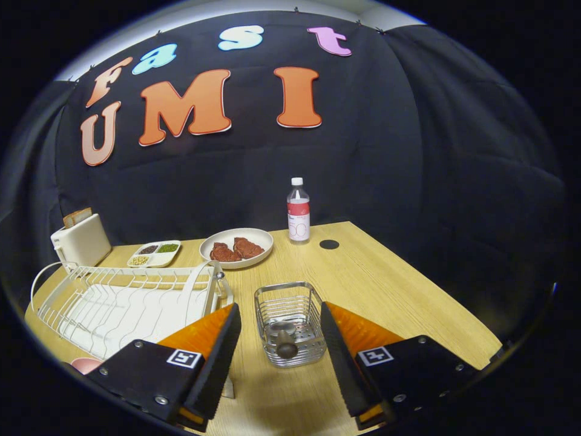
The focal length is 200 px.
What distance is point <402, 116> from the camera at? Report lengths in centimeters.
57.6
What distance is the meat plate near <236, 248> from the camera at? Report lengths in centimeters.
48.7
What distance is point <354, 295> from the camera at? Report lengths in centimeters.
31.0
